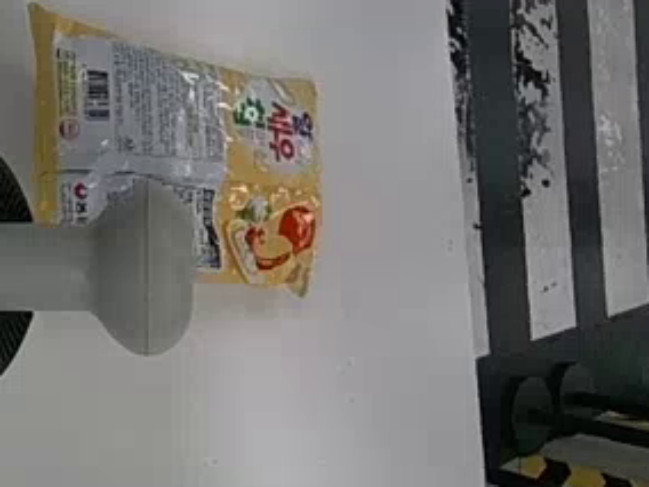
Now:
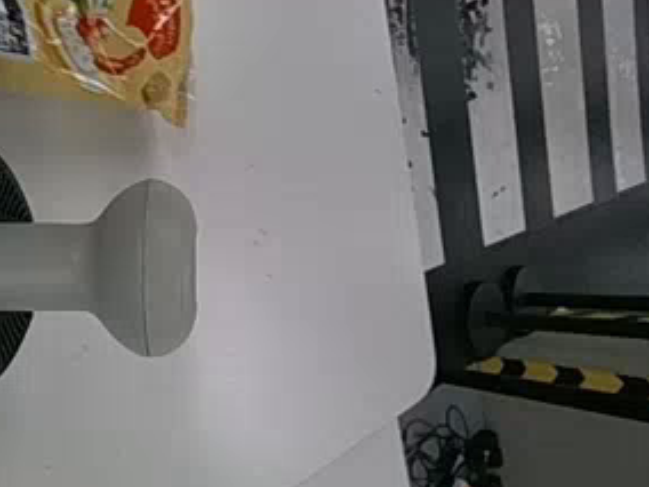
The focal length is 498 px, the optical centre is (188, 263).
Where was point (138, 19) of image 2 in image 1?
[286, 230]
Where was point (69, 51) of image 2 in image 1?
[242, 258]
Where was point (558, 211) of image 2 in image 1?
[612, 310]
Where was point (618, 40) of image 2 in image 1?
out of view
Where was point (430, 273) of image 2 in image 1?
[479, 362]
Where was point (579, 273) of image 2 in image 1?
[632, 375]
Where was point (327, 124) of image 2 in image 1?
[407, 279]
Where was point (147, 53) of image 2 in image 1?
[291, 254]
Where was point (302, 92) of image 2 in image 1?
[389, 254]
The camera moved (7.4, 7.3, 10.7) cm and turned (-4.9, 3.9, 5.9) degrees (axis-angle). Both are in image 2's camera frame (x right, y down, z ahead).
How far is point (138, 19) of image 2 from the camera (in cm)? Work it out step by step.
In image 1: (286, 230)
Lens distortion: small
With the camera's turn undone = (286, 230) rotated by (4.9, -3.9, -5.9) degrees = (246, 179)
Parallax in y = 179 − 19 = 160 px
Pixels from centre = 179 − 263 = -84 px
Depth = (focal length × move down − pixels from centre × move ahead) ÷ parallax = (498 × 7.3 − (-84) × 10.7) ÷ 160 = (3635.4 − (-898.8)) ÷ 160 = 4534.2 ÷ 160 = 28.3 cm
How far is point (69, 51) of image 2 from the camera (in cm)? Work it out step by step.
In image 1: (242, 258)
Lens distortion: small
With the camera's turn undone = (242, 258) rotated by (4.9, -3.9, -5.9) degrees = (205, 212)
Parallax in y = 212 − 51 = 161 px
Pixels from centre = 212 − 263 = -51 px
Depth = (focal length × move down − pixels from centre × move ahead) ÷ parallax = (498 × 7.3 − (-51) × 10.7) ÷ 161 = (3635.4 − (-545.7)) ÷ 161 = 4181.1 ÷ 161 = 26.0 cm
